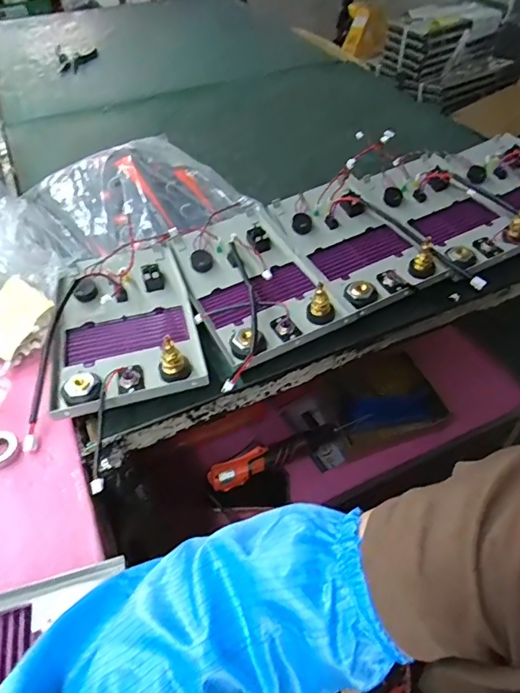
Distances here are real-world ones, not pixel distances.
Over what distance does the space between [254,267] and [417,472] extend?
542mm

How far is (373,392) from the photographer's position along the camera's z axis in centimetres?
88.5

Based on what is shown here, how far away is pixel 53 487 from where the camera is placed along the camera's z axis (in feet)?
1.432

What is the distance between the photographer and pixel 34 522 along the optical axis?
1.361 feet

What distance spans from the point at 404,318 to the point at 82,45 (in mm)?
1256

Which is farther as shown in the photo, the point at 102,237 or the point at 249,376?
the point at 102,237

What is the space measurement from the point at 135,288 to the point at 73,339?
0.097 m

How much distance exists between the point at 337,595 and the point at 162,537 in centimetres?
50.6

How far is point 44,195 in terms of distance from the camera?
2.301 feet

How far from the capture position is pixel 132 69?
115.1 centimetres

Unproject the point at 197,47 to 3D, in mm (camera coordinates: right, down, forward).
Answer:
(-166, -789, 1269)

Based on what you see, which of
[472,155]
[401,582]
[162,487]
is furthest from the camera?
[472,155]

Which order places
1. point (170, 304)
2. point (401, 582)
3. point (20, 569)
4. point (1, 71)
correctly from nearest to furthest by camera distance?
point (401, 582), point (20, 569), point (170, 304), point (1, 71)

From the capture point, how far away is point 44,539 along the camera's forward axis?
1.324ft

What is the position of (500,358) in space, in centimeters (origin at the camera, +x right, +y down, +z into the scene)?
(53.7, 2.7, 106.6)

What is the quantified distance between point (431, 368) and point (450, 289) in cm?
57.6

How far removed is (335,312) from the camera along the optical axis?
1.791 ft

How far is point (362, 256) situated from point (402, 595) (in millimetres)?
480

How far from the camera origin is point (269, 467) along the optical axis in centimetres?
82.7

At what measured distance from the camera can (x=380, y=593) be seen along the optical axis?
0.238m

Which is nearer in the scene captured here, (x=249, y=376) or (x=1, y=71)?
(x=249, y=376)

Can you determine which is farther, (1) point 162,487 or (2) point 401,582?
(1) point 162,487

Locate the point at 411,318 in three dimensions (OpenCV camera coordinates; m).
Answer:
(0.177, -0.033, 0.558)
